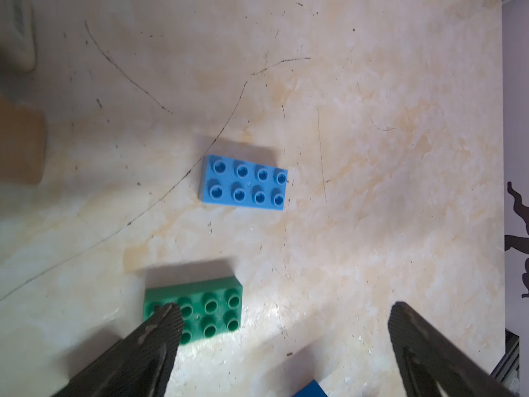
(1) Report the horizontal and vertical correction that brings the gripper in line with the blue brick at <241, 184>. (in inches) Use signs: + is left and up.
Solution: [+1.2, +0.7]
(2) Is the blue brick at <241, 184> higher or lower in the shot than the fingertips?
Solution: higher
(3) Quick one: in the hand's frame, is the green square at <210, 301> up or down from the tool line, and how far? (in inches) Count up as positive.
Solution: -1.7
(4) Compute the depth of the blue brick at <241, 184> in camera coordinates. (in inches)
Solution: 6.4
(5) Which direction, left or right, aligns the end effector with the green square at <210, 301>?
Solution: left
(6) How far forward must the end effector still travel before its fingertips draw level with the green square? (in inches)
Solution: 1.6
